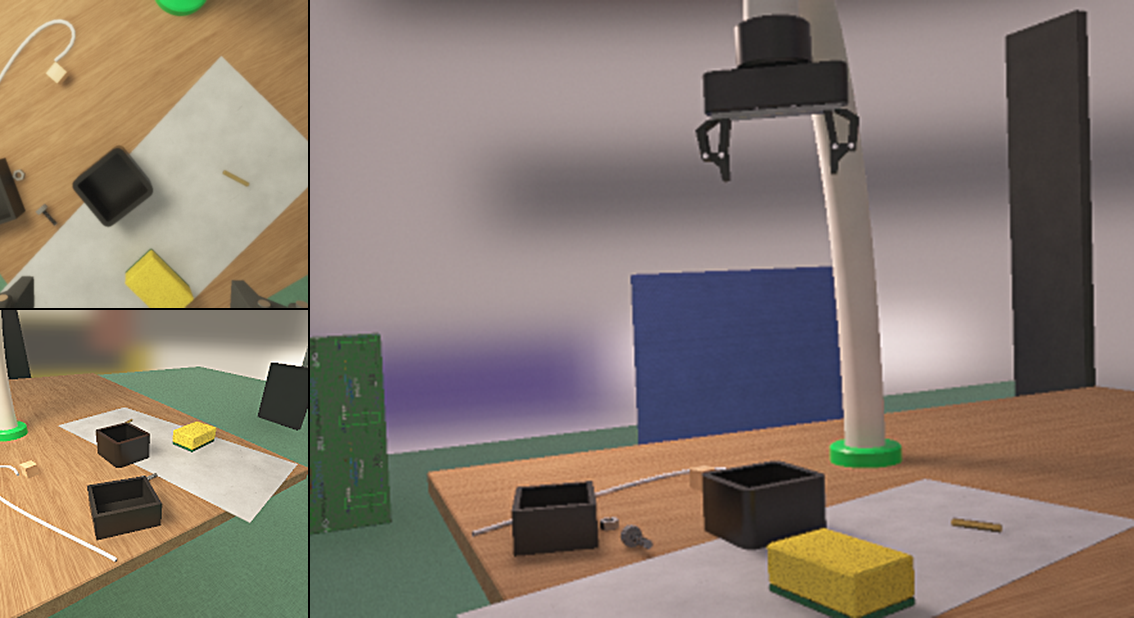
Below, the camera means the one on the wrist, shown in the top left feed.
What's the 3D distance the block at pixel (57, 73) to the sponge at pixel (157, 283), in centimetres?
35.3 cm
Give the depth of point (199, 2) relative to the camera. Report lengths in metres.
0.429 m
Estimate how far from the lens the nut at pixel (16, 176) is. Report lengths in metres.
0.449 m
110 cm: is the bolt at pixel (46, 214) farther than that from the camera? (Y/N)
N
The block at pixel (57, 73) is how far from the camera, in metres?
0.421 m
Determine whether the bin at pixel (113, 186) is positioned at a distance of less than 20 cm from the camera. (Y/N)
N
